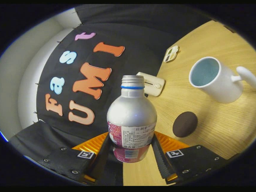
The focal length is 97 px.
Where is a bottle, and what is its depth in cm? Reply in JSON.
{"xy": [131, 119], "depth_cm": 9.9}
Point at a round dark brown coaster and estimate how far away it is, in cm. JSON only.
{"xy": [184, 124], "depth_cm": 26.5}
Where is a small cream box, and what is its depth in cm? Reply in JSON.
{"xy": [153, 86], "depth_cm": 49.4}
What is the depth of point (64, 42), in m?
0.696
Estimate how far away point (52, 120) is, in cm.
96.4
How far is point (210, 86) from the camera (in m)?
0.129
